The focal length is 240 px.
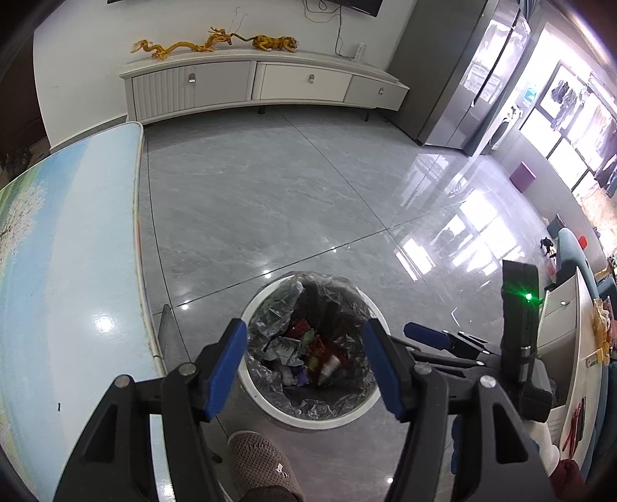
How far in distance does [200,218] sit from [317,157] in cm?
63.8

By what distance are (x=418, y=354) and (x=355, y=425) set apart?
506 mm

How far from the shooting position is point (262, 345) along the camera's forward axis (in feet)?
1.01

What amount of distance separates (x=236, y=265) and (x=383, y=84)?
59.67 inches

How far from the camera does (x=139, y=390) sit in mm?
61

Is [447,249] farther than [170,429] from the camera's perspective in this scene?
Yes

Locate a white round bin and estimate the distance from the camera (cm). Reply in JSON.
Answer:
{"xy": [269, 410], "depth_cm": 26.7}

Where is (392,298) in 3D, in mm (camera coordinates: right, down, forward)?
(285, 124, 735)

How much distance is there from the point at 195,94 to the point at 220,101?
14.1 centimetres

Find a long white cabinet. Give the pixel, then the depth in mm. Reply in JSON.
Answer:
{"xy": [262, 83], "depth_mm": 936}

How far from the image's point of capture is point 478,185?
1.57m

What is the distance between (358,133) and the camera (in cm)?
133.6

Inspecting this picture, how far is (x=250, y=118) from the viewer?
1.14m

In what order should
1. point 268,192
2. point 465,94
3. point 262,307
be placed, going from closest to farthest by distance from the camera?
point 262,307, point 268,192, point 465,94

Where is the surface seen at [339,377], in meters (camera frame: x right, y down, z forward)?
(0.059, 0.205, 0.375)

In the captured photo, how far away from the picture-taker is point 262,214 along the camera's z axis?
78.9cm

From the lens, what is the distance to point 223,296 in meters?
0.61

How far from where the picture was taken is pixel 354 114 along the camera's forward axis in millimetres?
1512

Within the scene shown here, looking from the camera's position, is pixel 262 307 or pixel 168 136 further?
pixel 168 136
